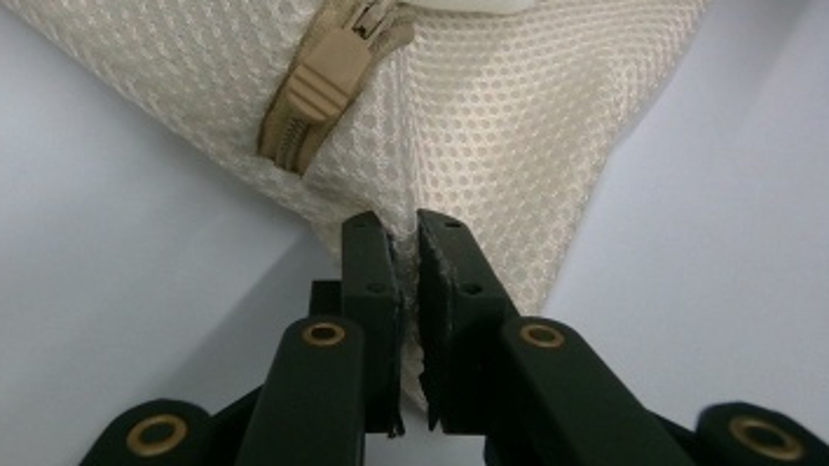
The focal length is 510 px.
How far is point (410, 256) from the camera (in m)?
0.096
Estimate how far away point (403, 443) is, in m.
0.110
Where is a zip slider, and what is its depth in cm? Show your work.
Position in the image: (333, 66)
Endpoints: (293, 113), (393, 14)
Span in pixels = √((393 - 293)² + (113 - 14)²) = 141 px
True span ≈ 2.5 cm
Distance from the camera = focal length × true span / span in pixels = 510 × 2.5 / 141 = 9.0 cm
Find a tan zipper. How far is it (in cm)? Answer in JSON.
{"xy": [361, 26], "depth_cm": 8.7}
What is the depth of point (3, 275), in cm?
11.0
